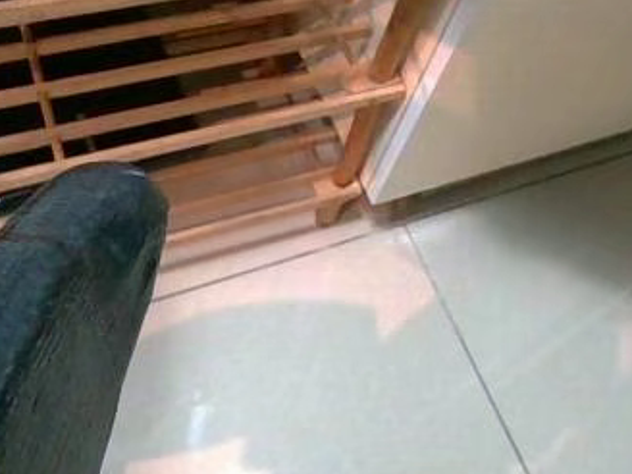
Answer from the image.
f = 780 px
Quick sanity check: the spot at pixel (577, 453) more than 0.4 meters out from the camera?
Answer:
Yes
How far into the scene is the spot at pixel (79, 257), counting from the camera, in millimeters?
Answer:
Estimated at 76 millimeters.
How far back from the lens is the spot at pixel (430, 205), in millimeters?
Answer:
About 937 millimeters.
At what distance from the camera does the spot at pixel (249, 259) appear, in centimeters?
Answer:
89.3 centimeters.
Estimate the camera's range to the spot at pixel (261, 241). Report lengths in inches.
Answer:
35.5 inches, roughly.
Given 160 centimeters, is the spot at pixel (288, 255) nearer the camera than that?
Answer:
Yes
